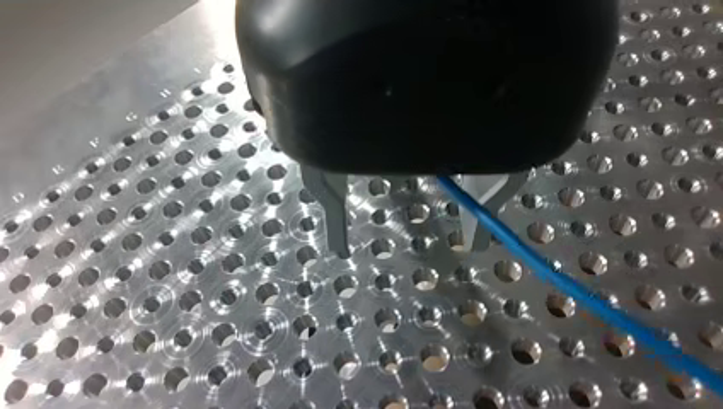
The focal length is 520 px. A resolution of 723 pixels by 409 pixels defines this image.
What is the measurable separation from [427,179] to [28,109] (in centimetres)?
21.0

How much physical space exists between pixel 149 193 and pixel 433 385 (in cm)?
14.3

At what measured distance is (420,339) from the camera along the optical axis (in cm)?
17.0

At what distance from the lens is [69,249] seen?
0.21 m

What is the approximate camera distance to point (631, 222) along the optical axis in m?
0.18

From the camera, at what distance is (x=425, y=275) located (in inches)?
7.31

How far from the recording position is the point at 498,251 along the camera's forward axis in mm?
185

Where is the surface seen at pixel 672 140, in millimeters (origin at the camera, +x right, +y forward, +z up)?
(119, 202, 31)

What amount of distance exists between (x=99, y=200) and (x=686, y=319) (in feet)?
0.74

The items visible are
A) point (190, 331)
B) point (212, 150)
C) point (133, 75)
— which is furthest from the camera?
point (133, 75)

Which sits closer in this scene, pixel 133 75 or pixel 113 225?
pixel 113 225

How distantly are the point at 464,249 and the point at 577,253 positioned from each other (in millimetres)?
38

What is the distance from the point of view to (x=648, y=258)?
0.579 ft

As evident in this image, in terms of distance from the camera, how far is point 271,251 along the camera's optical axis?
19.7 centimetres

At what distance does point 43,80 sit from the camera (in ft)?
0.91

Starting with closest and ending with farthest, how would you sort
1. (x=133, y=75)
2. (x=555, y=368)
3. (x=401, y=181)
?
(x=555, y=368)
(x=401, y=181)
(x=133, y=75)

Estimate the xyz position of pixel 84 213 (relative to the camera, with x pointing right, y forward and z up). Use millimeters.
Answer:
(-119, 219, 3)

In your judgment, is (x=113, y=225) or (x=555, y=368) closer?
(x=555, y=368)

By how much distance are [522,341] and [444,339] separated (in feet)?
0.08

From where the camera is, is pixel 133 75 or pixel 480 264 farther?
pixel 133 75

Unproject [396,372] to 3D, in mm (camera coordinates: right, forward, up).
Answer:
(9, 165, -48)

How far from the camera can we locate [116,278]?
0.20 metres

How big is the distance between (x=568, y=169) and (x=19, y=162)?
243mm
